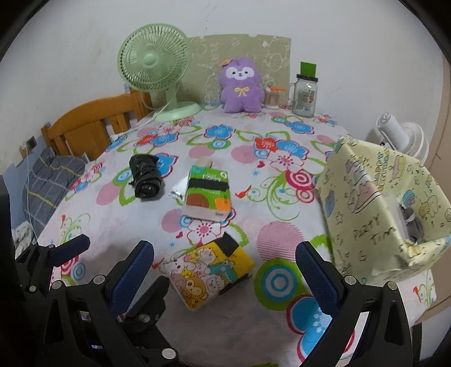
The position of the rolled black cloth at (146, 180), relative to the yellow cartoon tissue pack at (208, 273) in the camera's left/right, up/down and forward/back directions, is 0.10m left, 0.09m up and 0.09m forward.
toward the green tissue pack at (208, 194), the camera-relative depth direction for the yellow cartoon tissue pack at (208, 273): farther
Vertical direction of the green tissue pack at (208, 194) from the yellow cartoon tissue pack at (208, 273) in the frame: up
